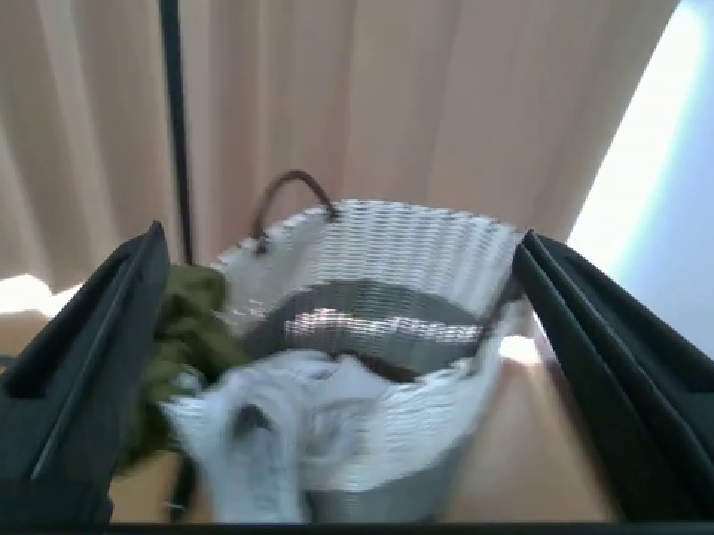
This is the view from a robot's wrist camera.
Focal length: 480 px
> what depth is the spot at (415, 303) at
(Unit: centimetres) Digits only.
80.8
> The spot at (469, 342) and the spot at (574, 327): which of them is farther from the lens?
spot at (469, 342)
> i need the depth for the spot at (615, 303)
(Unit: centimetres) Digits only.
14.9
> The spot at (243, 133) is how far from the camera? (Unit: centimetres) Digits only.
89.0
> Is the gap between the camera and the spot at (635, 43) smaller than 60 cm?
No
